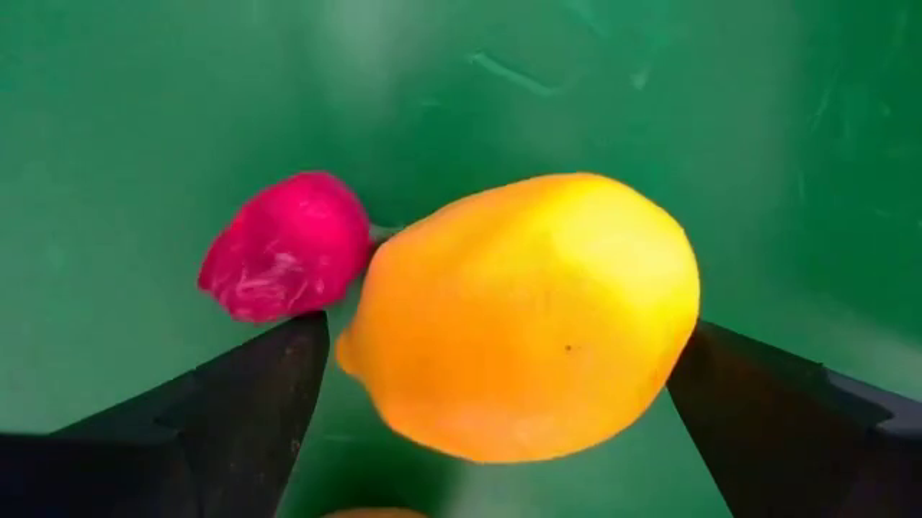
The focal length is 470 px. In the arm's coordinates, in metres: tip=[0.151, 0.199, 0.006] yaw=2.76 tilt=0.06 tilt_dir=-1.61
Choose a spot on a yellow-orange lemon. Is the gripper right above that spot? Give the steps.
Yellow-orange lemon: at (526, 317)
Spot straight below the gripper: (506, 337)
Offset right in the image ≈ 0.000 m
Offset up in the image ≈ 0.018 m
Image right, in the arm's axes = (cos(yaw), sin(yaw)) = (cos(2.76), sin(2.76)) = (-0.928, 0.372)
Image up, in the arm's axes = (-sin(yaw), cos(yaw)) = (-0.372, -0.928)
Move = offset right * image right + offset up * image up = 0.000 * (-0.928, 0.372) + 0.018 * (-0.372, -0.928) = (-0.007, -0.017) m
New position = tip + move = (0.151, 0.199) + (-0.007, -0.017) = (0.144, 0.182) m
Length of the move = sqrt((-0.007)^2 + (-0.017)^2) = 0.018 m
Lined up (within 0.02 m)? 0.018 < 0.02, so yes
